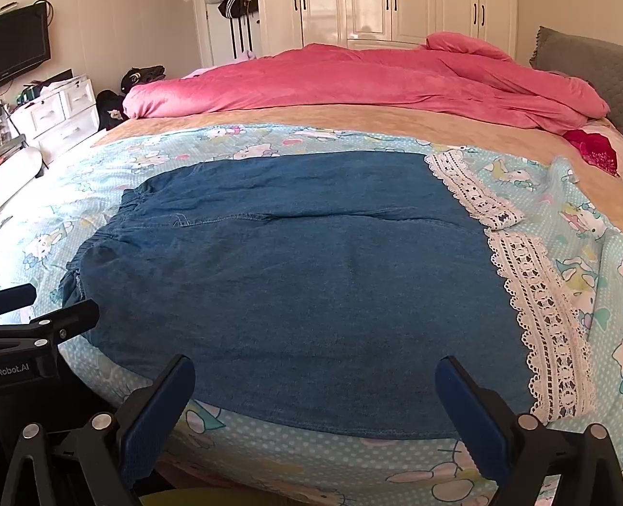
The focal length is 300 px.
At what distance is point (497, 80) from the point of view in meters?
0.78

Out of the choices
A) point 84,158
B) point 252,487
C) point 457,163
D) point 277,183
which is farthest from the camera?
point 84,158

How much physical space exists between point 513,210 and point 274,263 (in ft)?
0.97

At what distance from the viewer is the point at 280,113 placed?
0.70 metres

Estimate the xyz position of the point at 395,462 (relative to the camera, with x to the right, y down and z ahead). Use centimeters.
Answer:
(5.6, 13.8, 15.3)

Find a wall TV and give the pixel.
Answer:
(1,57)

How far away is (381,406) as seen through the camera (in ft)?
0.53

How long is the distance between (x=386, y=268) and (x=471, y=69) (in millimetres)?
1051

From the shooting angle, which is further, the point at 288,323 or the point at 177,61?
the point at 177,61

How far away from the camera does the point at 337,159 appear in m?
0.42

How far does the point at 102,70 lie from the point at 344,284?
2.64m

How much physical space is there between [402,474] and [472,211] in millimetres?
292

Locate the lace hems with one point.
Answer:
(545, 321)

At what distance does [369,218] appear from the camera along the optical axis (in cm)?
29.0

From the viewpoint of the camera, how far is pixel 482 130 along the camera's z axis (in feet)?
2.06

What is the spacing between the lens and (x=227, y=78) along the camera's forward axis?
0.82m

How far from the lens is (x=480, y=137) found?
0.58 meters

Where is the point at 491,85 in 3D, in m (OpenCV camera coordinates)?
(0.646, -0.627, 0.804)

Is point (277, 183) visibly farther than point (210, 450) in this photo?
Yes
